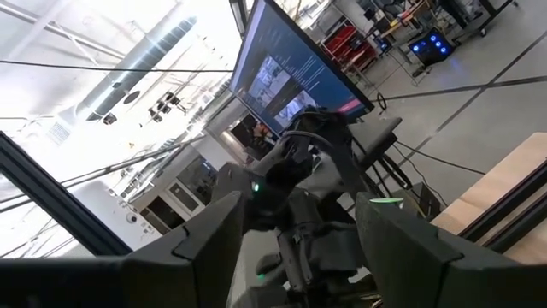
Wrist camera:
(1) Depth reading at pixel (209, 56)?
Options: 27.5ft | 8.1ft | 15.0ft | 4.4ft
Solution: 15.0ft
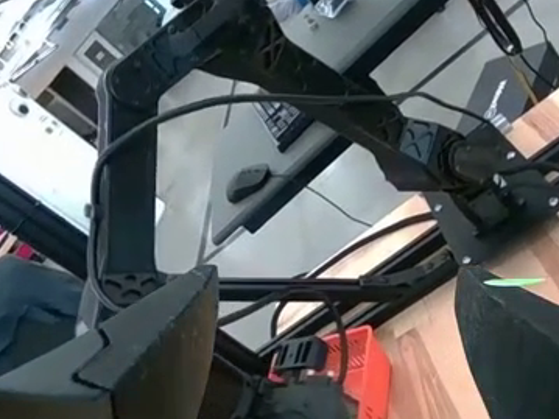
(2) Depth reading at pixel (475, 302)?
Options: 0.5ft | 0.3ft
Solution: 0.3ft
